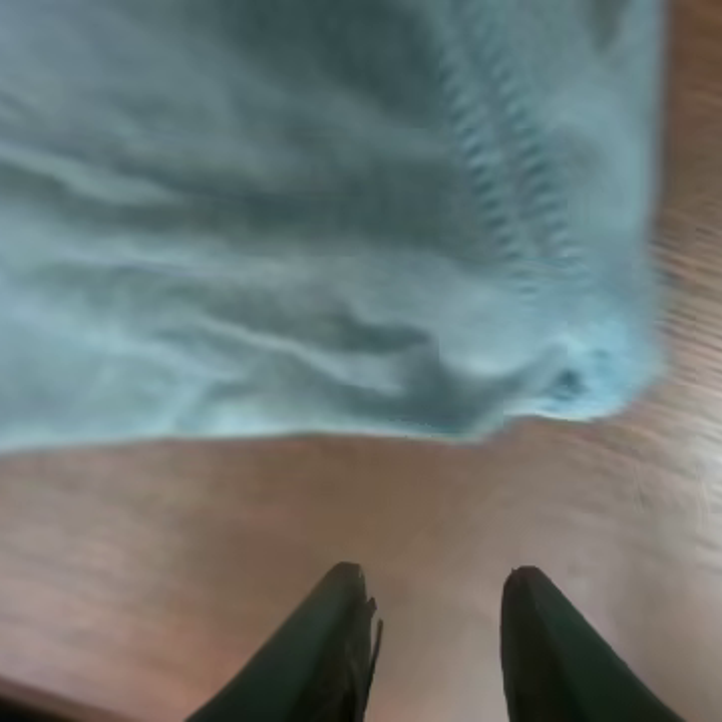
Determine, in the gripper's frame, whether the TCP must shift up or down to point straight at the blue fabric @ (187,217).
Up.
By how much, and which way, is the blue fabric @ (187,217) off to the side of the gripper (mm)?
Left: 52 millimeters.
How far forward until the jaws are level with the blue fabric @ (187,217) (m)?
About 0.066 meters.
